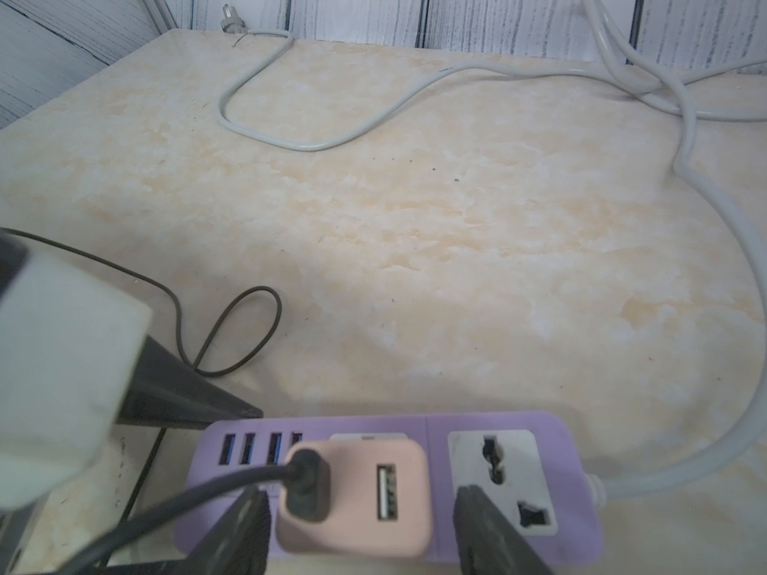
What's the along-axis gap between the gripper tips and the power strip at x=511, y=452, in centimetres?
1.5 centimetres

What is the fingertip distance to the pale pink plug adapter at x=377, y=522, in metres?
0.020 metres

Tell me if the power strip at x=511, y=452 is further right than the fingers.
yes

